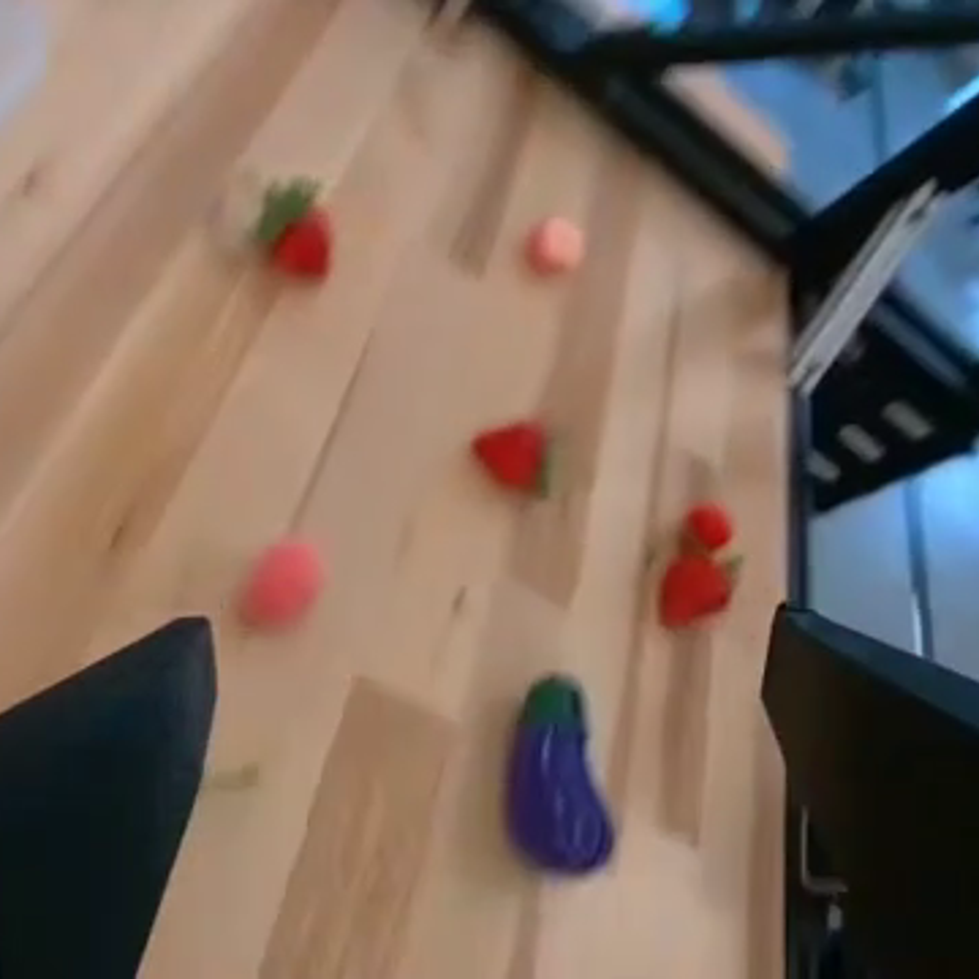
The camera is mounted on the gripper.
Prompt: Would a 7.3 centimetres slot accommodate the small strawberry at pixel [295, 235] widthwise? Return JSON.
Response: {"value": true}

Prompt: Could you estimate how far the small strawberry at pixel [295, 235] is from the camera in centimeters? Return JSON.
Response: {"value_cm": 36.9}

Prompt: In the actual world, the small strawberry at pixel [295, 235] is how far from the red strawberry at pixel [512, 450] in centimeters? Return JSON.
Response: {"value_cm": 13.1}

Prompt: What's the depth of the red strawberry at pixel [512, 450] in this frame in centimeters? Return JSON.
Response: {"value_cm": 39.1}

